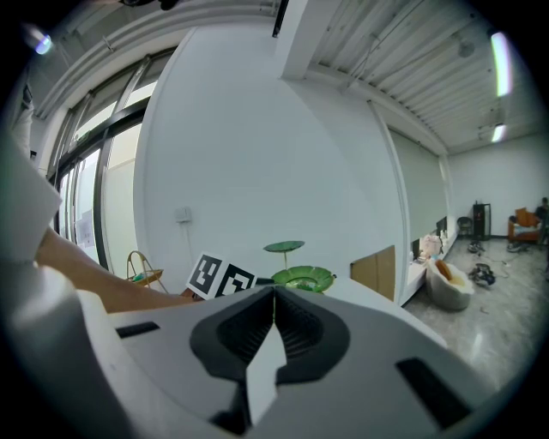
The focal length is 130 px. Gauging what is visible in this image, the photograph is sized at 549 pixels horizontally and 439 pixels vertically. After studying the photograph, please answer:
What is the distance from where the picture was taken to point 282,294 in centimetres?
9.0

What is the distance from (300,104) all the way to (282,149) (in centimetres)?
50.7

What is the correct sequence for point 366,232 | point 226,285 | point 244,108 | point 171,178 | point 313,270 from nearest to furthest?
point 226,285
point 313,270
point 171,178
point 244,108
point 366,232

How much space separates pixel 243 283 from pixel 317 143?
101.4 cm

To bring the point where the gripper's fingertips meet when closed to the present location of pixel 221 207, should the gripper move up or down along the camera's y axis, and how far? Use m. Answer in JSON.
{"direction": "up", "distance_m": 0.137}

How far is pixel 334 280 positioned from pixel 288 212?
1.575 feet

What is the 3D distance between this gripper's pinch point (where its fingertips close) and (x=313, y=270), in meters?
0.390

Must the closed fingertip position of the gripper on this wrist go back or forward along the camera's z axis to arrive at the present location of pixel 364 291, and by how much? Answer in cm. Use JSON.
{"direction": "forward", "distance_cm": 36.1}

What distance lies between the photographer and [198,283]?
163 mm

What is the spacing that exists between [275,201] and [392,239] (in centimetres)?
119.8

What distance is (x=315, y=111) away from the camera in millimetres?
855

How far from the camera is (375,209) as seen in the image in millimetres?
952

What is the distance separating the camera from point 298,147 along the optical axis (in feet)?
2.673

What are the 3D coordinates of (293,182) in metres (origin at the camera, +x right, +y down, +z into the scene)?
(0.116, -0.253, 0.804)

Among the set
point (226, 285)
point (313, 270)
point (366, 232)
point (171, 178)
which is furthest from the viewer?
point (366, 232)

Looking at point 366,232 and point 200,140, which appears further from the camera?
point 366,232

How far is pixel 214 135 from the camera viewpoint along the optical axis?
70.7 centimetres

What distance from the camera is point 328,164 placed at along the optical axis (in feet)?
2.822

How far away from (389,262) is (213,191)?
1572 mm

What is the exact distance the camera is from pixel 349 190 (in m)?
0.894

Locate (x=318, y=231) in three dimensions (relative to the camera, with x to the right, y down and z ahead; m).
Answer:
(0.286, 0.064, 0.834)

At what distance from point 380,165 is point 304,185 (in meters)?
0.902

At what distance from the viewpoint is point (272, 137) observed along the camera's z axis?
78.0cm

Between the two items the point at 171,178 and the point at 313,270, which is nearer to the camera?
the point at 313,270

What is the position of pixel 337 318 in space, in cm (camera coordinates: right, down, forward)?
(3.2, 5.0, 5.4)

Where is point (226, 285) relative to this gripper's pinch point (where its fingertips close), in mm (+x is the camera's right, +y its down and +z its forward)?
(-61, 36, 56)
